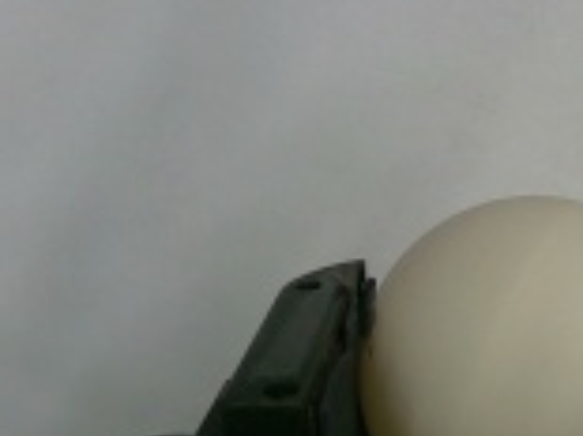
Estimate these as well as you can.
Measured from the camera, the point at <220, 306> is 22.5 centimetres away.
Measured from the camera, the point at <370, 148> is 23.3 centimetres away.
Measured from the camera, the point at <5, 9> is 24.7 centimetres away.
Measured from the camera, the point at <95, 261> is 23.0 centimetres away.
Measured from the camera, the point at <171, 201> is 23.3 centimetres away.
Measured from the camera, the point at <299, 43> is 24.1 centimetres away.
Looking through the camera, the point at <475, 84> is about 23.5 centimetres away.
